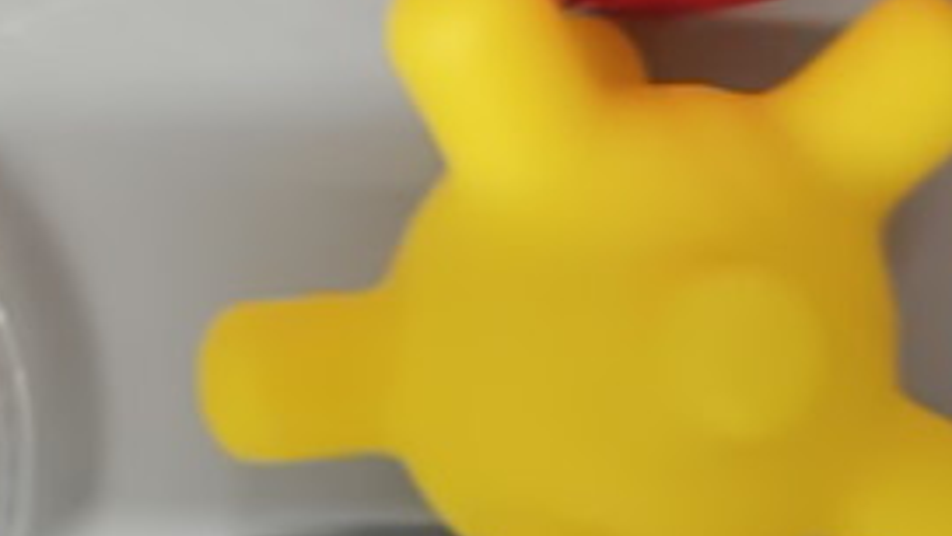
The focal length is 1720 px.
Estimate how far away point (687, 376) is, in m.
0.137
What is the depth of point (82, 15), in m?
0.189
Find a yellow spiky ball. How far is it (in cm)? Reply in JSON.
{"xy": [666, 352], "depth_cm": 13.9}
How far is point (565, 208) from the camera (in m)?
0.148
